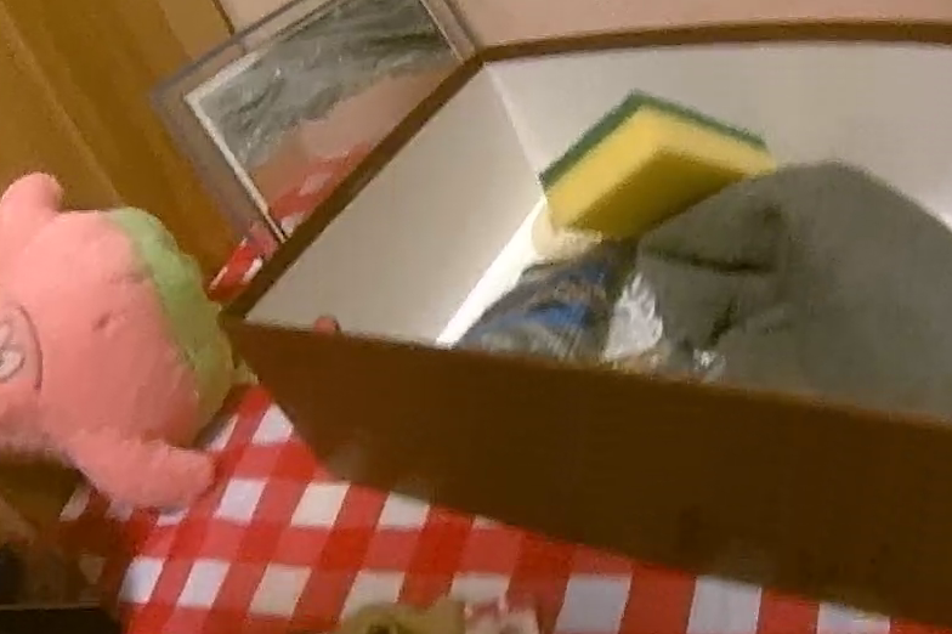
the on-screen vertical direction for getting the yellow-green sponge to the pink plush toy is down
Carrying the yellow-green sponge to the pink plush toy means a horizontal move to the left in the frame.
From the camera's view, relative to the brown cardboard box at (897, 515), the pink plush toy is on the left.
